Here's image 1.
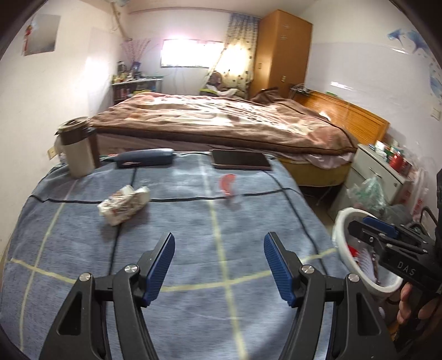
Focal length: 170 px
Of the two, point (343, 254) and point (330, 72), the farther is point (330, 72).
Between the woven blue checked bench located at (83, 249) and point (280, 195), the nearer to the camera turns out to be the woven blue checked bench located at (83, 249).
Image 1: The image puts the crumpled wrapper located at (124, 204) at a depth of 9.0 inches.
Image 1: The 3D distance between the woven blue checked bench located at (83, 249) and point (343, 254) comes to 17.1 inches.
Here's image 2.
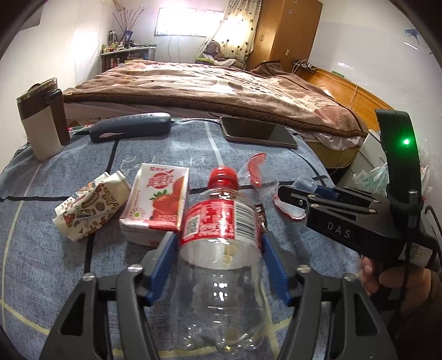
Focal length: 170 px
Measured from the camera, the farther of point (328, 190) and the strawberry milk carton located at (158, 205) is point (328, 190).
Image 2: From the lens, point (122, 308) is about 1.8 inches away.
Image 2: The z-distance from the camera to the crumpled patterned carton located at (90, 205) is 4.5 inches.
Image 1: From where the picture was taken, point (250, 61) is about 83.2 inches away.
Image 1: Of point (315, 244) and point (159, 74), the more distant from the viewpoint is point (159, 74).
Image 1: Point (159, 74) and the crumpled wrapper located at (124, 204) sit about 111.4 inches from each other.
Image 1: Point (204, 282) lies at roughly 7.4 inches from the camera.
